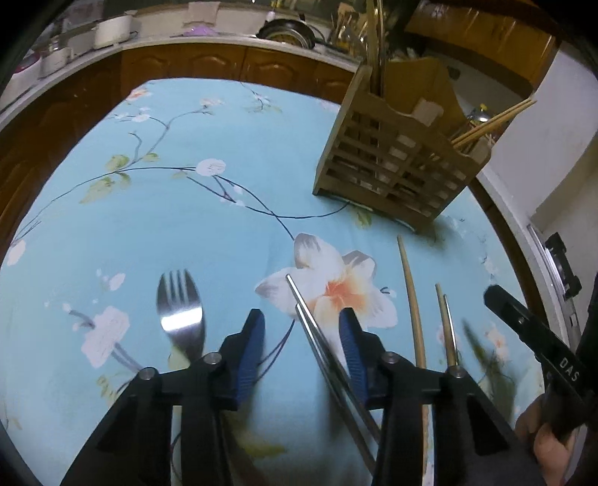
What's the 3D distance the surface at 147,263 to the surface at 435,94?
[1] 90.0cm
[2] 18.9cm
[3] 31.8cm
[4] 53.5cm
[3]
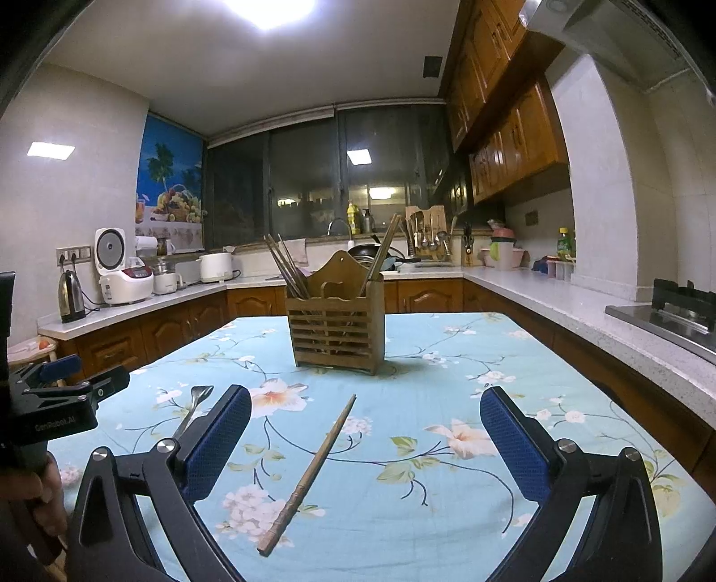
What's the 3D distance the surface at 375,83 to the surface at 357,519?
[1] 227.4cm
[2] 128.7cm
[1]
